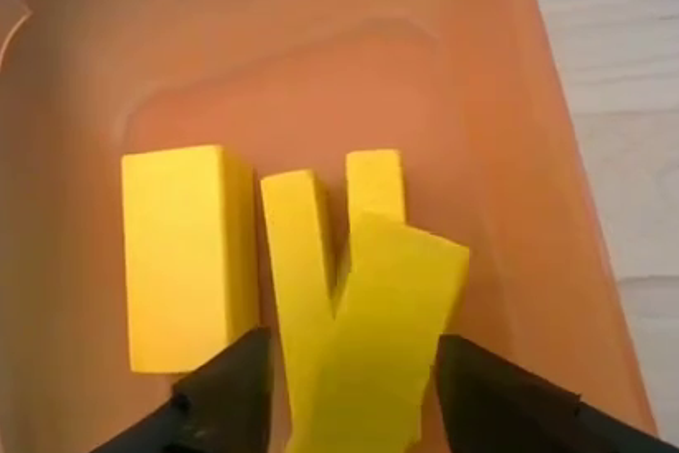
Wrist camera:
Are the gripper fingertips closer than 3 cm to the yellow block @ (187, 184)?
Nope

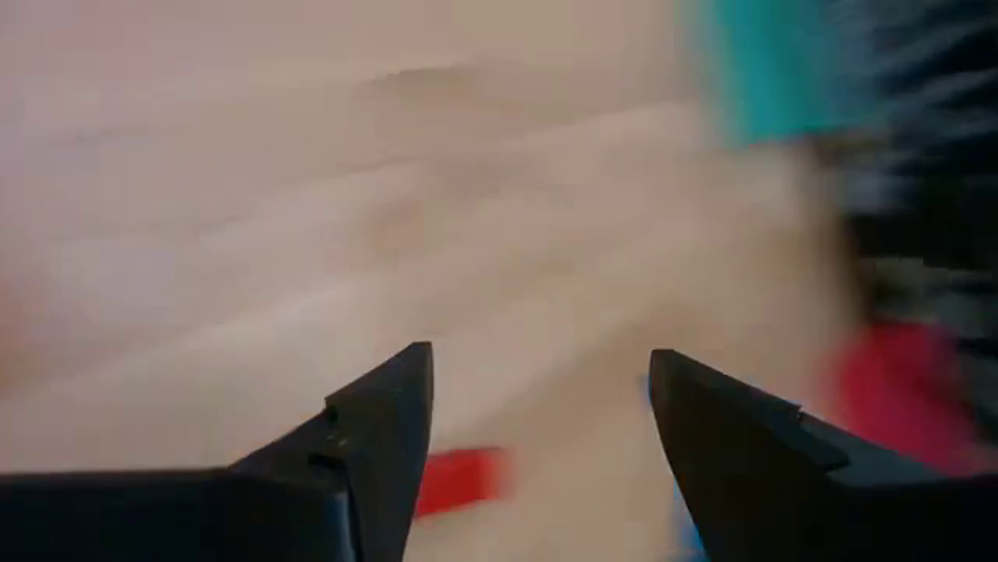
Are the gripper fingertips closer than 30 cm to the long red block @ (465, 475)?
Yep

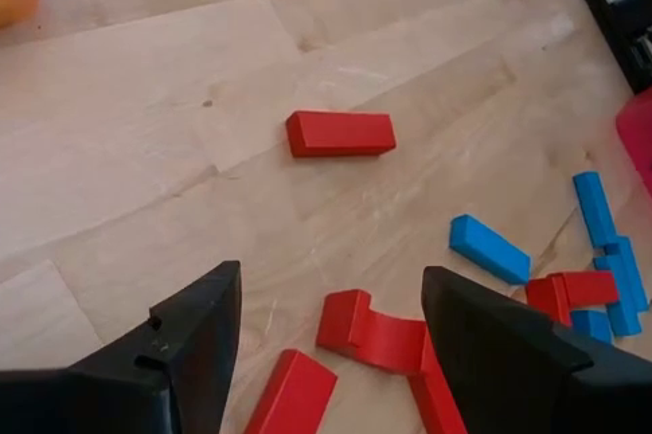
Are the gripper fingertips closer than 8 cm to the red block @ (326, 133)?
Nope

